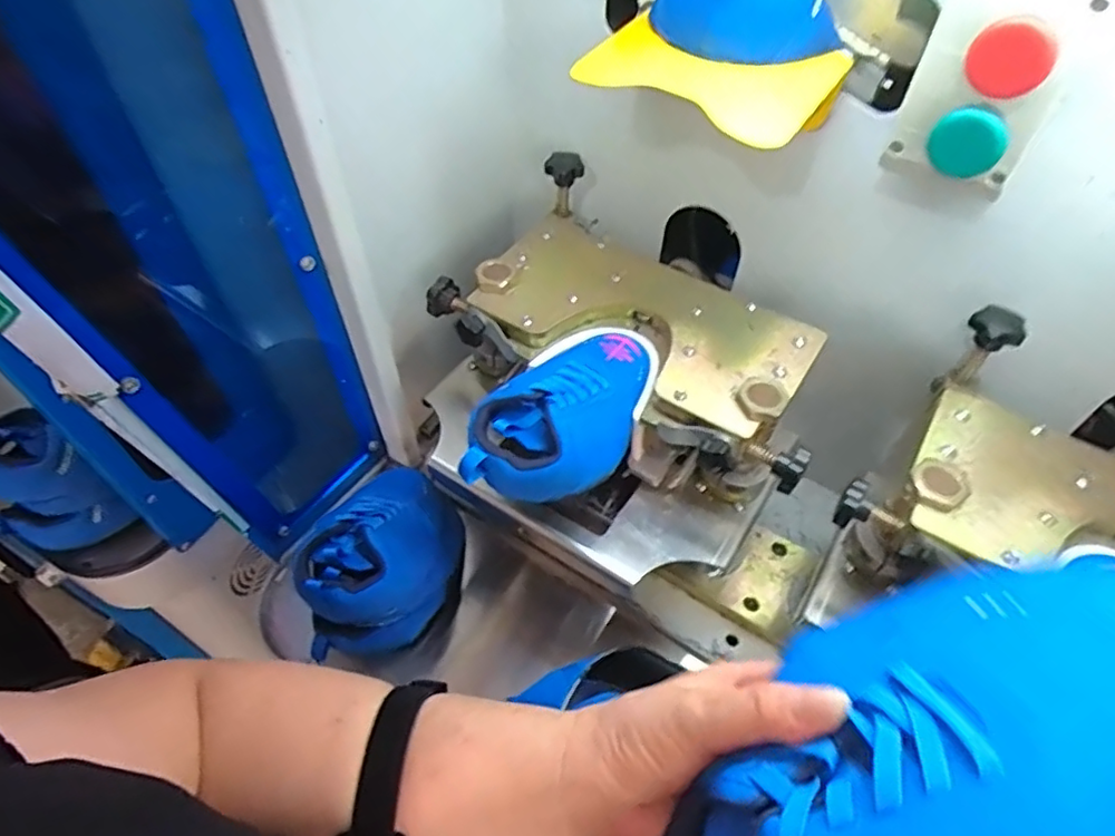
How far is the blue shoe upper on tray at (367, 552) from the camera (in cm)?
59.8
